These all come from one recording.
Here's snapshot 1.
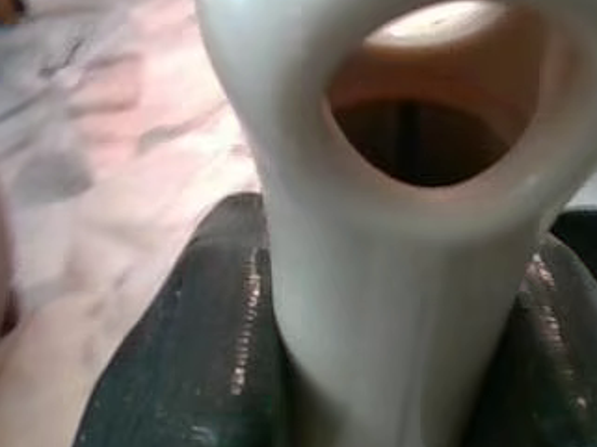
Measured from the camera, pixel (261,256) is 71 mm away.
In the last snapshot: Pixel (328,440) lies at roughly 74 mm from the camera.
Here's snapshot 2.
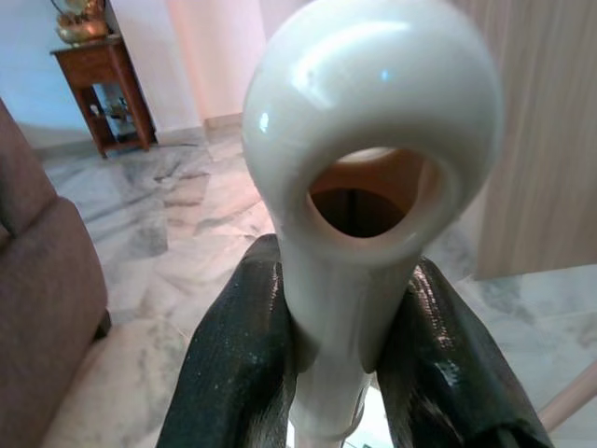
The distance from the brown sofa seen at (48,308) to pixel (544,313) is 1141 mm.
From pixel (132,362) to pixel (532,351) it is 956 mm.
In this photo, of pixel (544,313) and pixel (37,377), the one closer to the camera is pixel (37,377).
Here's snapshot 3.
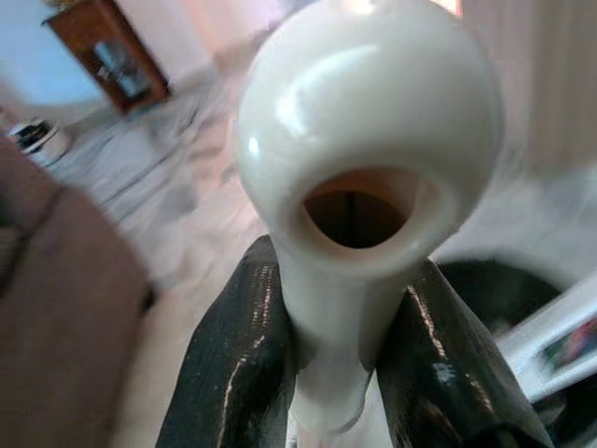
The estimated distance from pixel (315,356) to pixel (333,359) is 3 mm.
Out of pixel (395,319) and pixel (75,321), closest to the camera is pixel (395,319).
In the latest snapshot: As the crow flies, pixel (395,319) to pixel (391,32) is 46 mm.
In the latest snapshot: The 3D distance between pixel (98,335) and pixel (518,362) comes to 799 mm.
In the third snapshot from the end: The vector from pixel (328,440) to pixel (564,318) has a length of 25 mm.
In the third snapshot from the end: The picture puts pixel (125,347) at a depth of 70 mm.
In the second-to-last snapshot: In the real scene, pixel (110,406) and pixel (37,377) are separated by 175 mm, point to point.
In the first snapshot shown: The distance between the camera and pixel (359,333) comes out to 61 mm.
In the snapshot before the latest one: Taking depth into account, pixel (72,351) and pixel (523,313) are 1070 mm apart.
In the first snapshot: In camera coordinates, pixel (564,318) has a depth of 67 mm.
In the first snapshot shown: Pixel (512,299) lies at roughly 64 mm from the camera.
